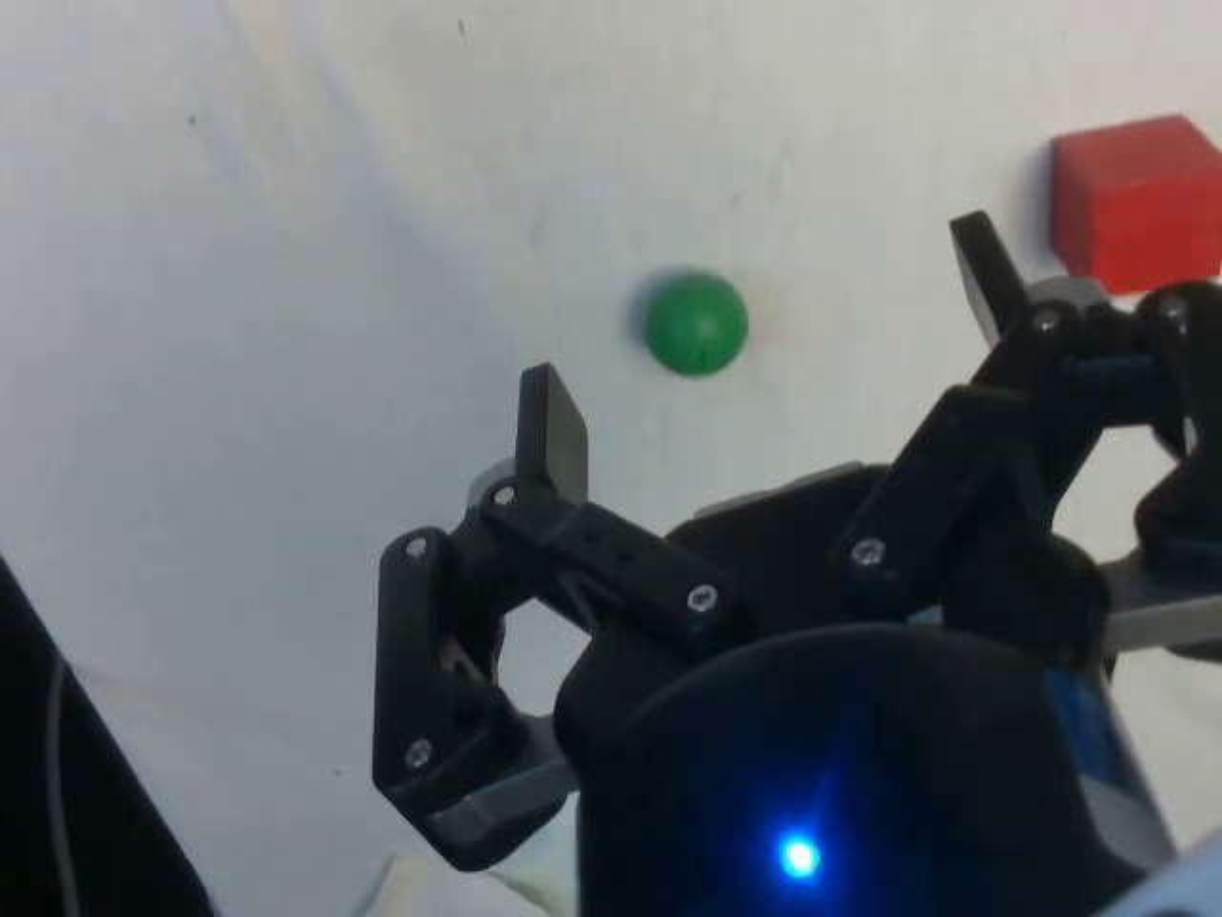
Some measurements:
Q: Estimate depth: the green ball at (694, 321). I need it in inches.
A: about 18.4 inches
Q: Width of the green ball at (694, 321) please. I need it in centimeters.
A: about 4.1 centimeters
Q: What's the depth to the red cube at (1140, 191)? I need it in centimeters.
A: about 42.3 centimeters
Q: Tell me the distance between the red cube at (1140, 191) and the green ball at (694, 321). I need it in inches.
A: about 6.6 inches
